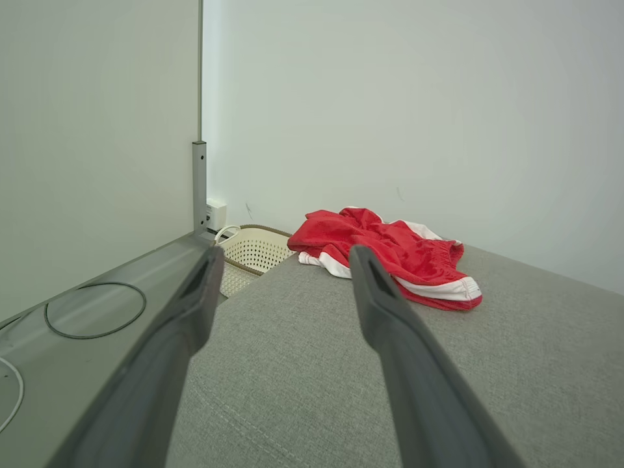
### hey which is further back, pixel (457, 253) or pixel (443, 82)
pixel (443, 82)

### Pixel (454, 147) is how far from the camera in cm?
~69.3cm

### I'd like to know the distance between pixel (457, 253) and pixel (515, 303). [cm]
~11.7cm

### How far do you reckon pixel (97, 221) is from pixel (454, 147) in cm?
~81.7cm

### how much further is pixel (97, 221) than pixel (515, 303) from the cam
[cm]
~29.3cm

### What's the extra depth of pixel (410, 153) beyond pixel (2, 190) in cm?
~23.8cm

